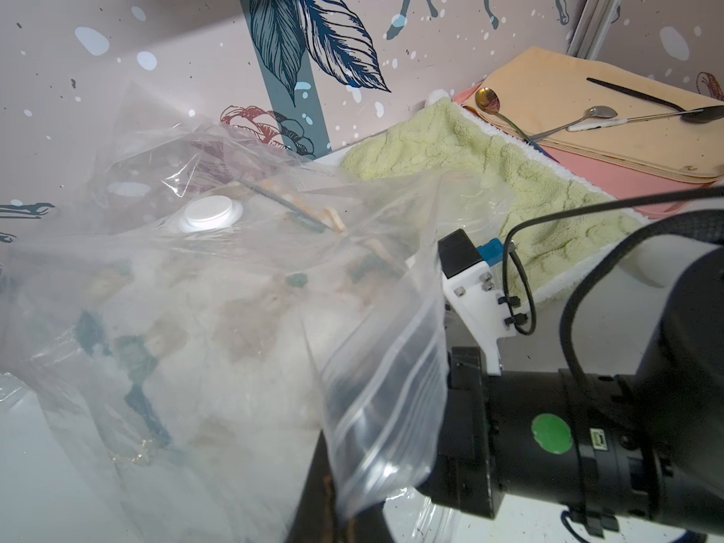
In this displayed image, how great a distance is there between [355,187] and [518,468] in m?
0.377

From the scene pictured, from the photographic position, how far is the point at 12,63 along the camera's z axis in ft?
1.113

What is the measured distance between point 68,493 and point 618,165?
778 millimetres

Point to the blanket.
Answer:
[207,338]

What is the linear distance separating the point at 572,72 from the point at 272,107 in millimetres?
568

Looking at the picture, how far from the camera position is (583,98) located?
568mm

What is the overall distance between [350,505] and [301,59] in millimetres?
578

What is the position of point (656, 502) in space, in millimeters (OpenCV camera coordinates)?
(108, 80, 125)

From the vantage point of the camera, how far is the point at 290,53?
0.479 metres

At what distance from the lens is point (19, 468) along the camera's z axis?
0.302 meters

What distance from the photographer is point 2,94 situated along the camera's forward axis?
351mm

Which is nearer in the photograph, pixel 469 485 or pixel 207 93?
pixel 469 485

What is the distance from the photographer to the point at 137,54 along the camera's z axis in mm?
392

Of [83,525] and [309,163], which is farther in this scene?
[309,163]

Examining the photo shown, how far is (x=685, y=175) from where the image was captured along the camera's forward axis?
1.472ft

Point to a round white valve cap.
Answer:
(210, 213)

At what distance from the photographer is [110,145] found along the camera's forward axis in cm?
44.0

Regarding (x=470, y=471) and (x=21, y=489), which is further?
(x=21, y=489)

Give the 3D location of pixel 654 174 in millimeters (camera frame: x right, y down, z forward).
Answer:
(398, -125, 456)
